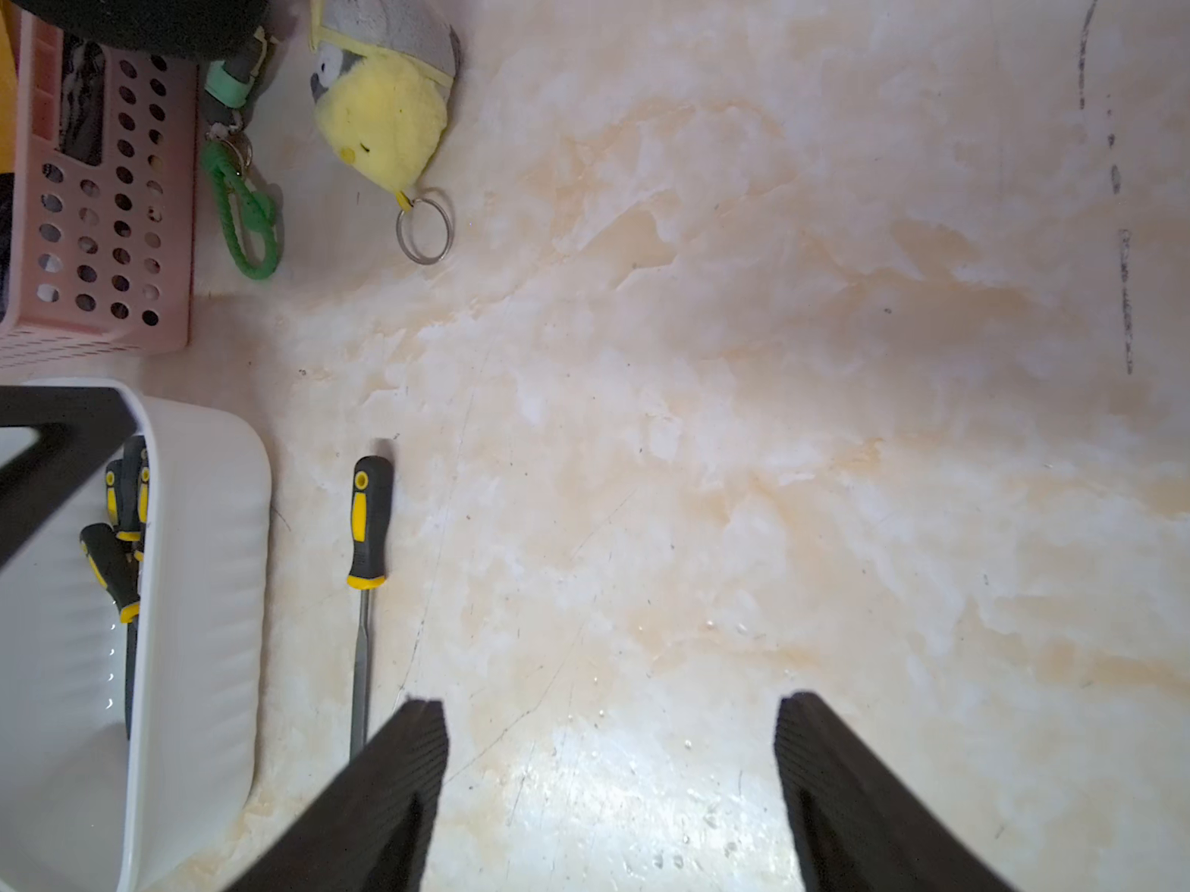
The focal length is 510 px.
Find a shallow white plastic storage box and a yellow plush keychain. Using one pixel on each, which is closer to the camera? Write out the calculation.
Shallow white plastic storage box: at (91, 809), depth: about 29.7 cm
Yellow plush keychain: at (384, 45), depth: about 21.5 cm
Comparison: 21.5 < 29.7
Closer: yellow plush keychain
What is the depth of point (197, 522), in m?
0.245
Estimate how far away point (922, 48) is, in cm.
18.3
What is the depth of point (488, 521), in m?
0.241
